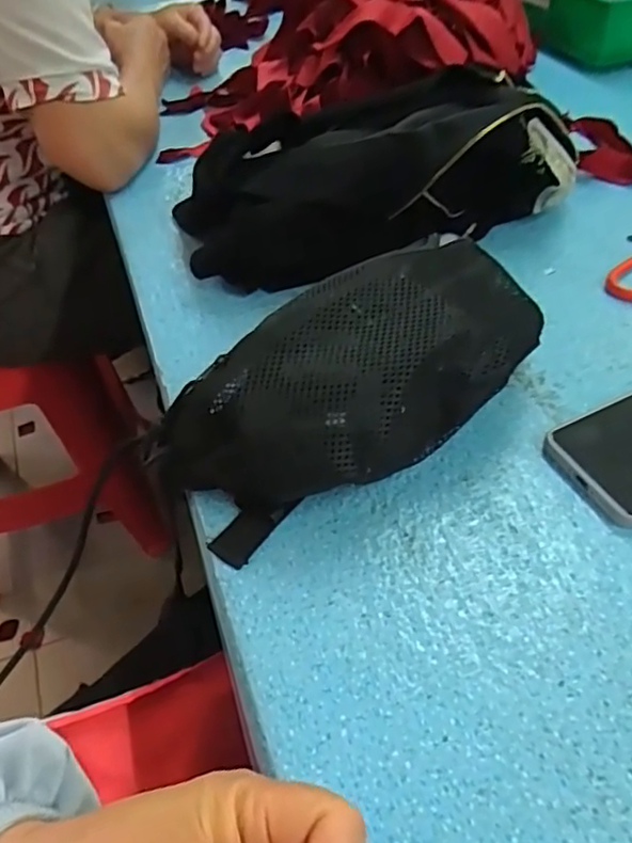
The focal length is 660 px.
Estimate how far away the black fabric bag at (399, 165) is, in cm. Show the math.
Edges: (183, 231), (567, 125)
True size ≈ 34.3 cm
Apparent size = √((567 - 183)² + (231 - 125)²) = 398 px
Depth = focal length × true size / apparent size = 660 × 34.3 / 398 = 56.9 cm
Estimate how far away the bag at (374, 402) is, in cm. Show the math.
Edges: (210, 548), (527, 295)
True size ≈ 25.3 cm
Apparent size = √((527 - 210)² + (548 - 295)²) = 406 px
Depth = focal length × true size / apparent size = 660 × 25.3 / 406 = 41.1 cm
